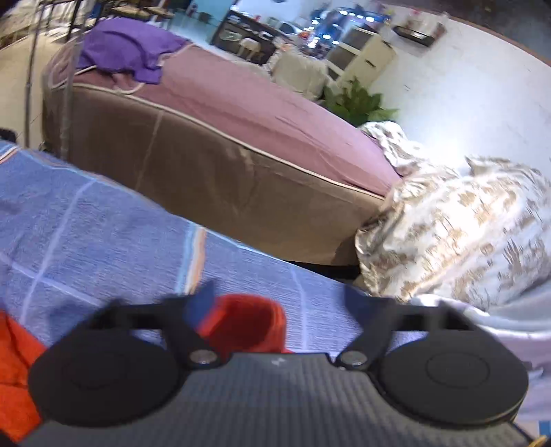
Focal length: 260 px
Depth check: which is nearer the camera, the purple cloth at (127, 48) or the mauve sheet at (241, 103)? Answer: the purple cloth
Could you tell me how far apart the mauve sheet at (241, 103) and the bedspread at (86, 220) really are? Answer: around 596 millimetres
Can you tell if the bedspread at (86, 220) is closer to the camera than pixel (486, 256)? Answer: yes
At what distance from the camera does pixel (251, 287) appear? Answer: around 321 millimetres
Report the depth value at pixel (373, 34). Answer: around 1847 millimetres
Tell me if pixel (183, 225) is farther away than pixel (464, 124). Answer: no
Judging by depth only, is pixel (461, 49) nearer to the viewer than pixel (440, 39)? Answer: yes
